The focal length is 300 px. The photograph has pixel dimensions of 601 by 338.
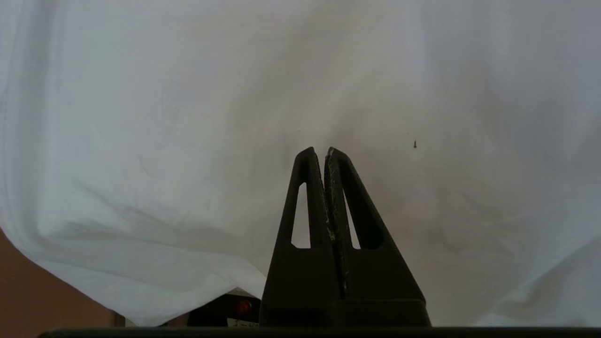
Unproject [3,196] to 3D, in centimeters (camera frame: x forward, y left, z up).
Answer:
(21.5, 21.4, -1.9)

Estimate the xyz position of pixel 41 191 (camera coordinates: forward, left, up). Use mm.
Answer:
(208, 182, -14)

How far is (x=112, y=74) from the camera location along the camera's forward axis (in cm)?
16.1

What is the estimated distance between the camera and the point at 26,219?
221 millimetres

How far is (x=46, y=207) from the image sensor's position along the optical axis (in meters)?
0.212

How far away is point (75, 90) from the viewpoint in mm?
167

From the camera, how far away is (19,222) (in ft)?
0.726

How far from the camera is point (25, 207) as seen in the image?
0.711ft

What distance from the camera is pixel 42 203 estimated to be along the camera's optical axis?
0.696ft

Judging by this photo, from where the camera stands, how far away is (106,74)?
0.162 meters

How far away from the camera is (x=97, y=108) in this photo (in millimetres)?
167

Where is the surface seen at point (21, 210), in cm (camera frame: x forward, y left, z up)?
(21.8, 20.4, -2.9)
